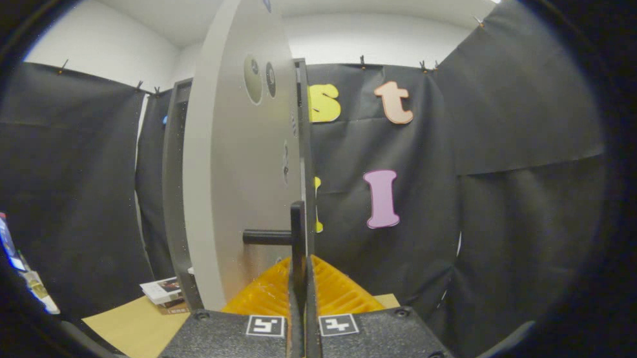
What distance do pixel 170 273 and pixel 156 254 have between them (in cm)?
17.2

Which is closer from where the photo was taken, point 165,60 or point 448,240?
point 448,240

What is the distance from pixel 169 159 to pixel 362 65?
112.2 cm

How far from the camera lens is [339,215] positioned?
3.334 ft

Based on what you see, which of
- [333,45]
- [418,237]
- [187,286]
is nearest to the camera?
[187,286]

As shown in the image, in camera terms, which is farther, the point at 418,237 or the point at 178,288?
the point at 418,237

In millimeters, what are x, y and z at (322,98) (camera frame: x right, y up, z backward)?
(28, 489, -1047)

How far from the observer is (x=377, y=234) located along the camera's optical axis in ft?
3.270

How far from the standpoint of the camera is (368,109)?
1.029m

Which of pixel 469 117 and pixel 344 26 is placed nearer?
pixel 469 117

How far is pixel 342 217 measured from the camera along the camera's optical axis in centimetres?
101.4

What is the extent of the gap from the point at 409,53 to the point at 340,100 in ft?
2.557

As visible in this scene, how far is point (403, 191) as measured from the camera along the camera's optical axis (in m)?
0.996

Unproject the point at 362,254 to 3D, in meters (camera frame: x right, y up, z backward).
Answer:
(0.232, -0.435, -0.995)

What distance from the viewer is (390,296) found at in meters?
0.828

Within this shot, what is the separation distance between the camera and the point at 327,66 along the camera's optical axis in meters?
1.054

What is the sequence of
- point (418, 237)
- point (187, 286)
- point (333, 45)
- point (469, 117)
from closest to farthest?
1. point (187, 286)
2. point (469, 117)
3. point (418, 237)
4. point (333, 45)

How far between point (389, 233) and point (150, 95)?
1770 millimetres

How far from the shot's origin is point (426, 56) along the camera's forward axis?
1.116 meters

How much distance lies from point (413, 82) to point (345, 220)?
3.166 ft

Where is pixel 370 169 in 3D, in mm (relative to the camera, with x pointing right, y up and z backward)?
(255, 55, -1015)

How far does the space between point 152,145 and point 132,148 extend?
0.153 meters

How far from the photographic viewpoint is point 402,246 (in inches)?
38.72
